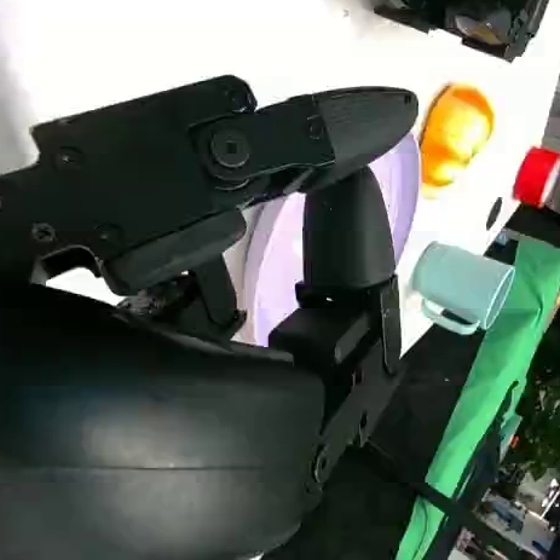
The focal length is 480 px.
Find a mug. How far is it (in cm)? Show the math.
Location: (462, 288)
Endpoints: (412, 273), (502, 306)
Apparent size = sqrt((502 - 412)**2 + (306 - 273)**2) = 96 px
Physical size ~ 11.4 cm
Depth = focal length * physical size / apparent size = 480 * 11.4 / 96 = 57.0 cm
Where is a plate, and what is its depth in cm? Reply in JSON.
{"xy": [261, 271], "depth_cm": 27.5}
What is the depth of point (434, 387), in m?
0.948
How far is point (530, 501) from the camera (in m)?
4.218
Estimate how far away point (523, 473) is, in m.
4.208
